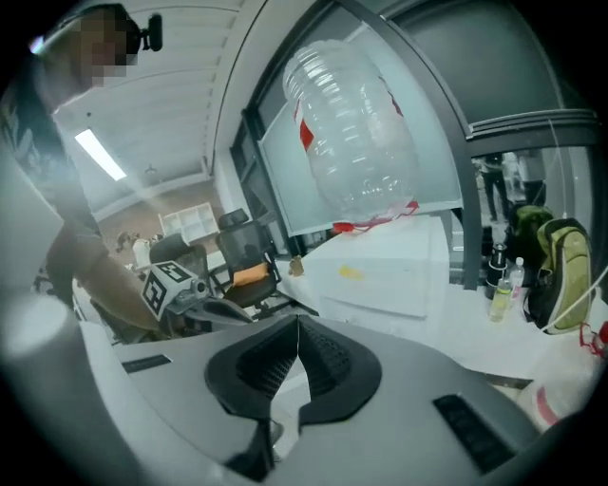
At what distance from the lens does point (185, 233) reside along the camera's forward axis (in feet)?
8.06

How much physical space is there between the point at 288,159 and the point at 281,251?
1.47 meters

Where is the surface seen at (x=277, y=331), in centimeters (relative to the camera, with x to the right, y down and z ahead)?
(-1.5, 5.5, 8.1)

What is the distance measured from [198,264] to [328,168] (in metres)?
1.03

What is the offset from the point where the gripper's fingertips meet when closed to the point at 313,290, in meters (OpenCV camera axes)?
(0.035, 0.071, 0.258)

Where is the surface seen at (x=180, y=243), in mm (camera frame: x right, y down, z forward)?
(-858, -2, 831)

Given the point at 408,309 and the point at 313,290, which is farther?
the point at 313,290

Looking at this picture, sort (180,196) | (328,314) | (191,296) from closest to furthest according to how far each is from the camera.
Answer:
(191,296)
(328,314)
(180,196)

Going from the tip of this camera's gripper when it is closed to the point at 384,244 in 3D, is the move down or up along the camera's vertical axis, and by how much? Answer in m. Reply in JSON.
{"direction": "up", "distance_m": 0.052}

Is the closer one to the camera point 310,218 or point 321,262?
point 321,262

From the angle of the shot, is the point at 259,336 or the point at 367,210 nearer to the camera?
the point at 259,336

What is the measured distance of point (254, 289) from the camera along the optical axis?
112.8cm

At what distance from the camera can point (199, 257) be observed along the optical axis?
34.57 inches

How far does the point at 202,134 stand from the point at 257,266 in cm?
245.1

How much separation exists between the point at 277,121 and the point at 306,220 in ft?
3.56

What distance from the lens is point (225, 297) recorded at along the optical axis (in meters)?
1.11

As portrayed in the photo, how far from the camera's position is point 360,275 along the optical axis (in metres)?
0.24

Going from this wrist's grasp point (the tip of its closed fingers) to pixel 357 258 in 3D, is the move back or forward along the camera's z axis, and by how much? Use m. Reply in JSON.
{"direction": "forward", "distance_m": 0.126}

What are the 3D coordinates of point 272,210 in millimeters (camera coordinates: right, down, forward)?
(-391, -436, 1817)

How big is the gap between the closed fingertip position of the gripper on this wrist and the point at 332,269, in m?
0.19

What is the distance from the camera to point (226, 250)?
1408mm

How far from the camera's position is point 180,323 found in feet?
0.51

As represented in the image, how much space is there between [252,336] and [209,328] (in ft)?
0.53

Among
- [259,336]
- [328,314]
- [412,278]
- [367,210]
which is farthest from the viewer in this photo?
[328,314]

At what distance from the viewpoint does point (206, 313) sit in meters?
0.18

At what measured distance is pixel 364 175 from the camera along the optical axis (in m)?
0.23

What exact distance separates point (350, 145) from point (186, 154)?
128.23 inches
